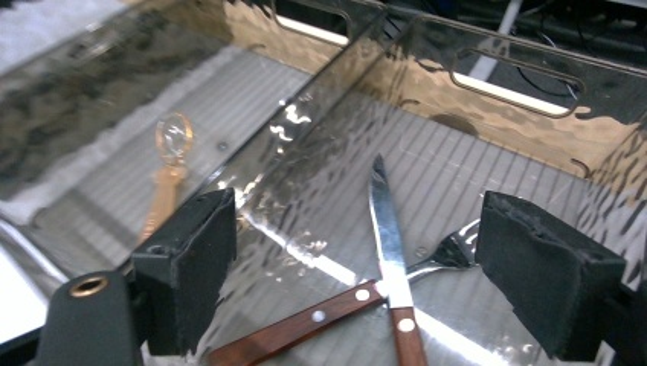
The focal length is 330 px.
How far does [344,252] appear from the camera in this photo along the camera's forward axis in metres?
0.211

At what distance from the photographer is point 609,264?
60mm

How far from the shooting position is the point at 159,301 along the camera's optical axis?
6.3 cm

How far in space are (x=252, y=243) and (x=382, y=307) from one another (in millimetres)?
83

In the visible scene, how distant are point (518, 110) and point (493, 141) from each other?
0.029 metres

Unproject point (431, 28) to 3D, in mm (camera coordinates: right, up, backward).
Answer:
(77, 111, -234)

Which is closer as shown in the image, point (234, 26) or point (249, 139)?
point (249, 139)

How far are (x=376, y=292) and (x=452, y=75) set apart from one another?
0.172m

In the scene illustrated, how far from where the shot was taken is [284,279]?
0.670ft

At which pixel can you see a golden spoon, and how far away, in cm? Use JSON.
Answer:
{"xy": [168, 156], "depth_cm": 26.6}

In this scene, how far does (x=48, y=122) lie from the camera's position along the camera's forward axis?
0.241m

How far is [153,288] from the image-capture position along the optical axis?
0.205ft

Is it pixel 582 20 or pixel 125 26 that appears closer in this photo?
pixel 125 26

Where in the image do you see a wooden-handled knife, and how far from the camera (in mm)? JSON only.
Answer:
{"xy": [386, 229], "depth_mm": 209}

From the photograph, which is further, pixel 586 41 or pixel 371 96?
pixel 586 41

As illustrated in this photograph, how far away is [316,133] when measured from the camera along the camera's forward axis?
18.6cm

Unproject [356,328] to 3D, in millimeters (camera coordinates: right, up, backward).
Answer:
(19, -81, -185)

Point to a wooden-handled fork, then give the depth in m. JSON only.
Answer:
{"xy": [446, 253], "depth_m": 0.204}

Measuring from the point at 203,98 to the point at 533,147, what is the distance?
0.917 ft

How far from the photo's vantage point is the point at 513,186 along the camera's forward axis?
23.4 cm
